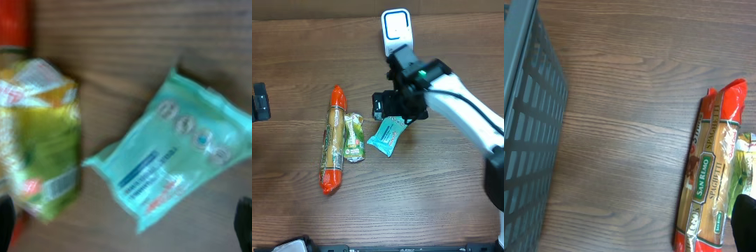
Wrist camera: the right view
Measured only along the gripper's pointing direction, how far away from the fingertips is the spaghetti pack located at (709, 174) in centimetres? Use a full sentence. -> The gripper's remaining advance to be level with the spaghetti pack located at (709, 174) is 20.5 cm.
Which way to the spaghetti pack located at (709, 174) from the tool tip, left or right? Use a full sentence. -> To grasp the spaghetti pack located at (709, 174), the jaws have to slide right.
